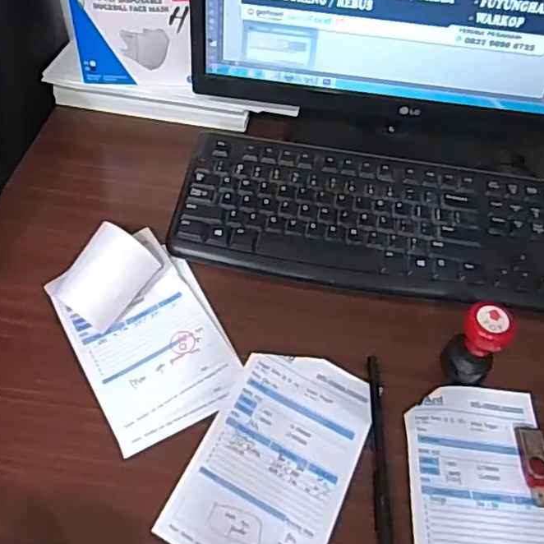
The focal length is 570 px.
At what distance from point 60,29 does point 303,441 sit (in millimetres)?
501

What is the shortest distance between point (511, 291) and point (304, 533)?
267 mm

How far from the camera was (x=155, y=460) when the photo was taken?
0.435 m

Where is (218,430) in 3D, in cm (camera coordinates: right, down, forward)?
(-3.9, 11.1, 44.9)

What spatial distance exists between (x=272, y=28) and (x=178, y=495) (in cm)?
38.7

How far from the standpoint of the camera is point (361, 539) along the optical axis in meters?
0.418

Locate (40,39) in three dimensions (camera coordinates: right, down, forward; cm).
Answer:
(-25.8, -26.0, 60.0)

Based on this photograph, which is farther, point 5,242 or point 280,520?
point 5,242

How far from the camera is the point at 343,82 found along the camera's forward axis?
1.754 ft

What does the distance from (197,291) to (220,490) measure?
16.1 centimetres

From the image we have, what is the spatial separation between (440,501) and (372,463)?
5.0 centimetres

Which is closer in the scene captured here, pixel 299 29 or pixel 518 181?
pixel 299 29

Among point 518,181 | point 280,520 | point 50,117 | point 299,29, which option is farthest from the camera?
point 50,117

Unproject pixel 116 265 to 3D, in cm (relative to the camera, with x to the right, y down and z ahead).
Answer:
(-13.0, -0.9, 48.4)

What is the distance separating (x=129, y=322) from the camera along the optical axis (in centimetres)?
49.3

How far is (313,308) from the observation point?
0.500 metres

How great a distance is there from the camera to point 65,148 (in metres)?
0.614

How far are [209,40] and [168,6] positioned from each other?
0.191 ft

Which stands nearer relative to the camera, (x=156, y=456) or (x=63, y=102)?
(x=156, y=456)

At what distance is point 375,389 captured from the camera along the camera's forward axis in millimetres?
473

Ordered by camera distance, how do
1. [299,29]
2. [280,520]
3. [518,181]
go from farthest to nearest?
[518,181] → [299,29] → [280,520]

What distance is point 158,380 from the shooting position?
46.8 centimetres

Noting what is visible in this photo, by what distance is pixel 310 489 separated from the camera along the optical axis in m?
0.434
